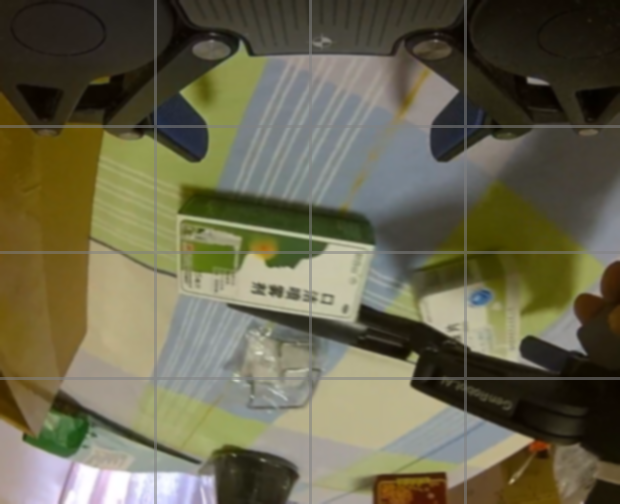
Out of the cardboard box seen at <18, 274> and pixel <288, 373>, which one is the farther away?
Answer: I'd go with pixel <288, 373>.
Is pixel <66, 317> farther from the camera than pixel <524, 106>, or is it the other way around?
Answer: Pixel <66, 317> is further away.
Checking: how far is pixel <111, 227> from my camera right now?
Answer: 24.6 cm from the camera.
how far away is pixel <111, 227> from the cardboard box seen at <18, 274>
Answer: My estimate is 10.1 cm.
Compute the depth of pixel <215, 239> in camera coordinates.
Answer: About 20.7 cm from the camera.
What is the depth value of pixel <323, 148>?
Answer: 20.3 cm from the camera.
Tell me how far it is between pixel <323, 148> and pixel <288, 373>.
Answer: Best guess: 17.8 cm.
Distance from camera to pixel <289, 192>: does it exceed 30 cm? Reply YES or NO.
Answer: NO
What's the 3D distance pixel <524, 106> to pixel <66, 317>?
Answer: ~31.0 cm
